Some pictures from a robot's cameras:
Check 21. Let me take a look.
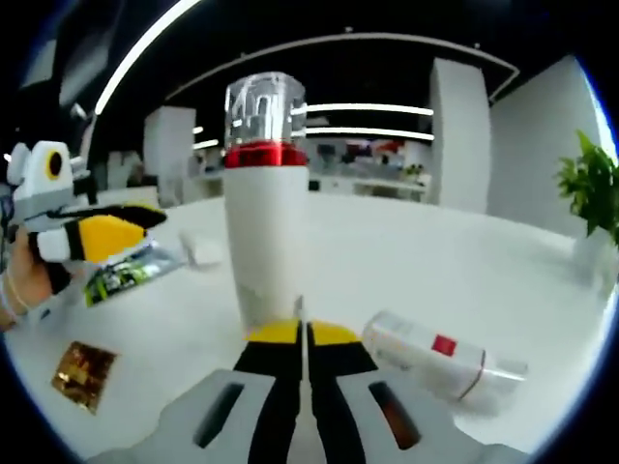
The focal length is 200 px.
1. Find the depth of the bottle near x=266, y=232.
9.4cm from the camera.
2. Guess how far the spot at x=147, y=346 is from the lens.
Depth: 10.2cm.
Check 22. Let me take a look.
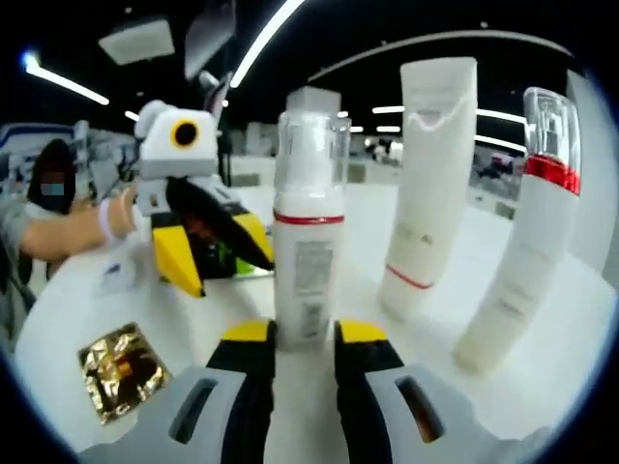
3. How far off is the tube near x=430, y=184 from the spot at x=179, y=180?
They're about 19.6cm apart.
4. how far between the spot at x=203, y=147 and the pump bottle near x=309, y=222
Somewhere around 15.5cm.
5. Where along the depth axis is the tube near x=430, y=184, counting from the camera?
Estimated at 10.3cm.
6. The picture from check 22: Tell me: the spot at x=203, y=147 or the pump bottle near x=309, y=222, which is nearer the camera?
The pump bottle near x=309, y=222 is in front.
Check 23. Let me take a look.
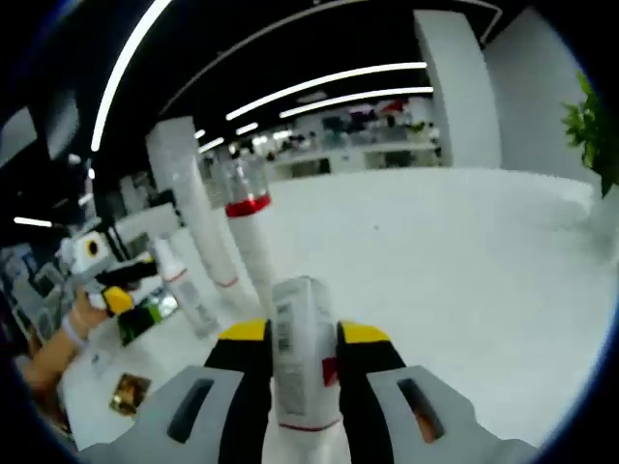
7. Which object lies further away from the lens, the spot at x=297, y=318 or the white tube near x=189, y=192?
The white tube near x=189, y=192 is more distant.
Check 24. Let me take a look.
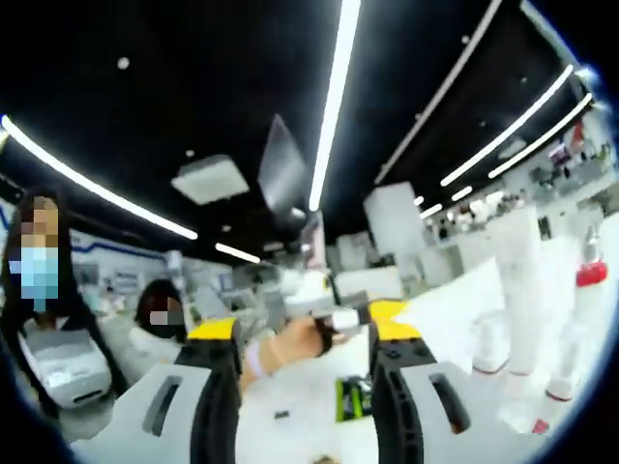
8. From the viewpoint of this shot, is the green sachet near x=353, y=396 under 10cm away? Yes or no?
no
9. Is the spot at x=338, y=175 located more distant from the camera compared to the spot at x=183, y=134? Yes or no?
yes
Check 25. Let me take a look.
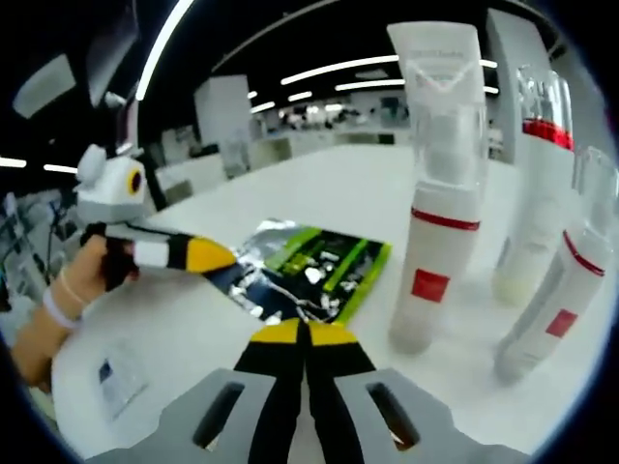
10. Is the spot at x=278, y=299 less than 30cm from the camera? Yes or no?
yes
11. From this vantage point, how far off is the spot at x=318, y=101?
I'd say 452.6cm.
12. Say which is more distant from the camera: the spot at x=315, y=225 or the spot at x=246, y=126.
It would be the spot at x=246, y=126.
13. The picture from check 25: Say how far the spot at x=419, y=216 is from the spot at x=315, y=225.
roughly 18.3cm
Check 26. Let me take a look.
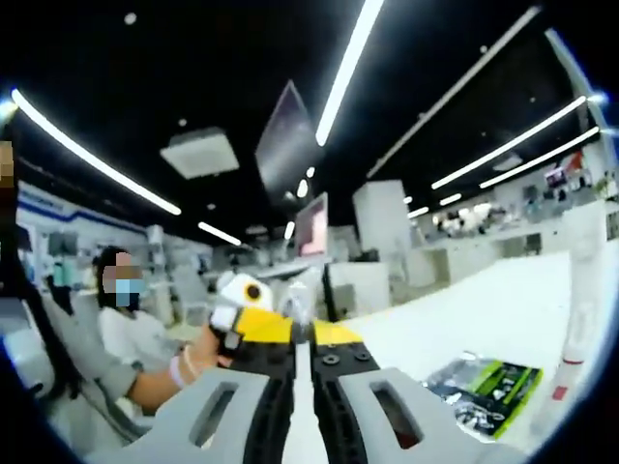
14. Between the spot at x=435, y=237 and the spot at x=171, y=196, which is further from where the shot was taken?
The spot at x=435, y=237, it's more distant.
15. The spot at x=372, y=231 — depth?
Somewhere near 417.9cm.
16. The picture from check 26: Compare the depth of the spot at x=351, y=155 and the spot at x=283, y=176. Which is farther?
The spot at x=351, y=155 is the farther one.
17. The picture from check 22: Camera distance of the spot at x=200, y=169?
I'd say 17.2cm.
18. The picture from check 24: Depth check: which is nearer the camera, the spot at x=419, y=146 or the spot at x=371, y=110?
The spot at x=371, y=110.
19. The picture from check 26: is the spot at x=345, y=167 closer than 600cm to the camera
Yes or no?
yes
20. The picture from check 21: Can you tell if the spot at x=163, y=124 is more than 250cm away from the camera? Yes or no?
yes
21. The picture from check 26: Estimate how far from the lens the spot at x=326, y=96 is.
Its depth is about 209.3cm.
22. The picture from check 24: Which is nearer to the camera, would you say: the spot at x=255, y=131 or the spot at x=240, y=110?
The spot at x=240, y=110 is closer to the camera.
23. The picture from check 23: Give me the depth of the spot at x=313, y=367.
It's roughly 8.3cm from the lens.
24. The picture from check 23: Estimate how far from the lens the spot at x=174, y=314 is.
The spot at x=174, y=314 sits about 24.8cm away.
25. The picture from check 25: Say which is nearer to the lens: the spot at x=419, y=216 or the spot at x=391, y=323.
the spot at x=419, y=216
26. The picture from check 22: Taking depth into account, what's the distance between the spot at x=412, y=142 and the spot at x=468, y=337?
Around 13.2cm, point to point.
